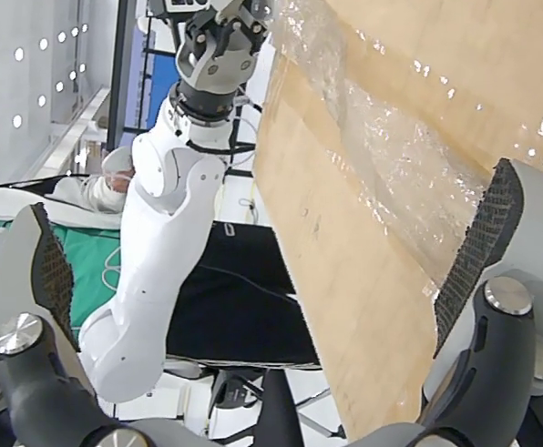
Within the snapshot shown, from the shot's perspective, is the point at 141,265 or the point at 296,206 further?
the point at 141,265

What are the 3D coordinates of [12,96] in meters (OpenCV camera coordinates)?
(-3.270, -1.563, 5.421)

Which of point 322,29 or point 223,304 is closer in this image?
point 322,29

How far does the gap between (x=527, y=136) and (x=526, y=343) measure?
0.07 metres

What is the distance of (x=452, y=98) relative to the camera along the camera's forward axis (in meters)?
0.14

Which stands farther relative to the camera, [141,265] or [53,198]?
[53,198]

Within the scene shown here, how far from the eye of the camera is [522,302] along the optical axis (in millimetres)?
73

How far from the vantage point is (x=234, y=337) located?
101.3 centimetres

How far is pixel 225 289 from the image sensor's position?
1036 millimetres

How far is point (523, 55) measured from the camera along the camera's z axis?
110 mm

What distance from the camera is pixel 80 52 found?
5844 mm

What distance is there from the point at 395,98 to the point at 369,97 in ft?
0.07

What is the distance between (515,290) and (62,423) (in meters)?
0.07

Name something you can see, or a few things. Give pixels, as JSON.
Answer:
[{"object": "tape", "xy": [377, 127]}]

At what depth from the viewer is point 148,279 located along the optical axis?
1.903 ft

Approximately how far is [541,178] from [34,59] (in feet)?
21.96

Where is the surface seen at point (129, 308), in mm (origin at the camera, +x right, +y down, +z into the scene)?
(-189, 109, 599)

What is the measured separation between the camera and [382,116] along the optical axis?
0.613 feet
